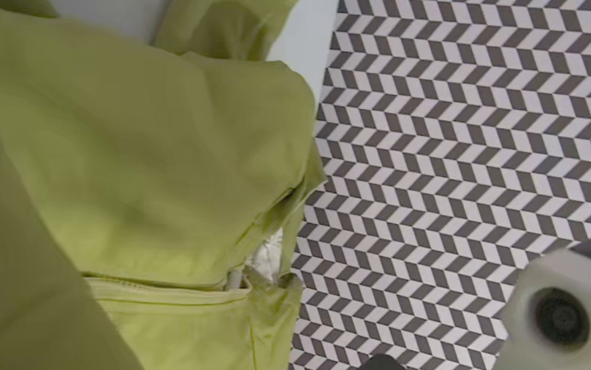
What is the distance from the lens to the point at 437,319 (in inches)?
28.99

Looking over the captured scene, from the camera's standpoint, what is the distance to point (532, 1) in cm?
72.3

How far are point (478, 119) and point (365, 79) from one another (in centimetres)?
16.3

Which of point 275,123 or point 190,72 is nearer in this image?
point 190,72

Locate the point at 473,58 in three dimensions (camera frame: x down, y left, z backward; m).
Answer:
(-0.146, -0.234, -0.741)

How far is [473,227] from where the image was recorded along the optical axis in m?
0.730

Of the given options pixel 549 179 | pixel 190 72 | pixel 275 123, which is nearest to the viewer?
pixel 190 72

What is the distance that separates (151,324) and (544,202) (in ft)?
1.959

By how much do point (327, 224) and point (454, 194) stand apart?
18.2 cm

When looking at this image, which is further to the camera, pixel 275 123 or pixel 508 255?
pixel 508 255

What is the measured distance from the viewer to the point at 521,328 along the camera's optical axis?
192 mm

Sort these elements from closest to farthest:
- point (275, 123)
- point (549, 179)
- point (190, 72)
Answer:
point (190, 72) < point (275, 123) < point (549, 179)

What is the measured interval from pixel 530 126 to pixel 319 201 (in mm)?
291

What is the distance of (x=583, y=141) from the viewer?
699mm

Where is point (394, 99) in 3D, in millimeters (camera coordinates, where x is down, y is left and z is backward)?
(-104, -138, -766)

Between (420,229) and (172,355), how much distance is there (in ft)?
1.702

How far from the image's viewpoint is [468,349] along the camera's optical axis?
0.723 metres

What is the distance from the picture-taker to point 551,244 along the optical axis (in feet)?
2.292

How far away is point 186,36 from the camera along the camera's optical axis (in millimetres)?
327

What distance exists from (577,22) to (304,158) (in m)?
0.461

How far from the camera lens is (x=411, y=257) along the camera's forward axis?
75.1cm

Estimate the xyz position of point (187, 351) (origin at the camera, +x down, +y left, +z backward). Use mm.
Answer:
(108, 73, -317)
